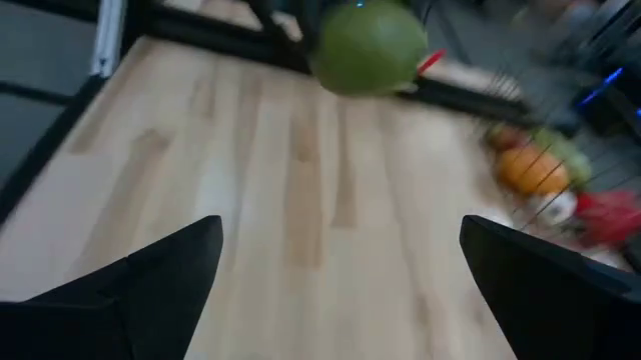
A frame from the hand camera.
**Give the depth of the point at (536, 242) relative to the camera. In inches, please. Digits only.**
3.3

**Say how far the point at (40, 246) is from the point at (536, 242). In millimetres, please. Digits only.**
336

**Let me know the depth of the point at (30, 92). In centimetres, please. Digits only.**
35.4

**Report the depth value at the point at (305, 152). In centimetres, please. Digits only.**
42.0

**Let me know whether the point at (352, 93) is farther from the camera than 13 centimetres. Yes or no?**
Yes

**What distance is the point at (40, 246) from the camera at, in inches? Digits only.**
10.3

